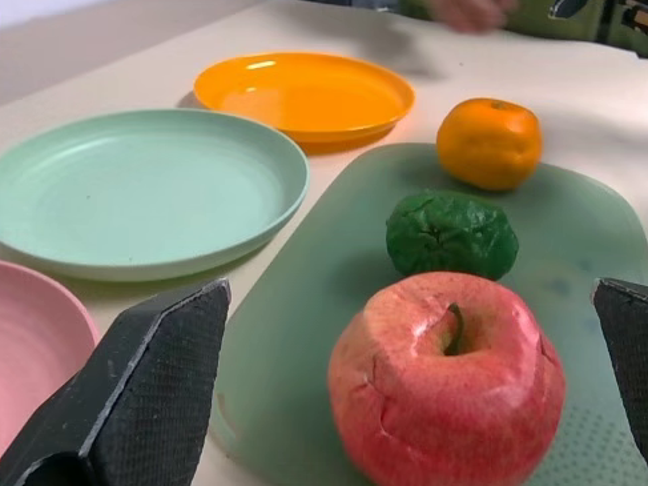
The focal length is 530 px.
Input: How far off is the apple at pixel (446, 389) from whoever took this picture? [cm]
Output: I'd estimate 14.7 centimetres.
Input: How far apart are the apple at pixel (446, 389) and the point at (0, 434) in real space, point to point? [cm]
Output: Close to 16.5 centimetres.
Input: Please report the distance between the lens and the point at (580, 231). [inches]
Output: Looks like 13.1 inches.
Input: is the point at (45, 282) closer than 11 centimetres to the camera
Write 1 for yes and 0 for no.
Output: 0
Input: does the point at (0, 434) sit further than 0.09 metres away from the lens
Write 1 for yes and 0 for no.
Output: 1
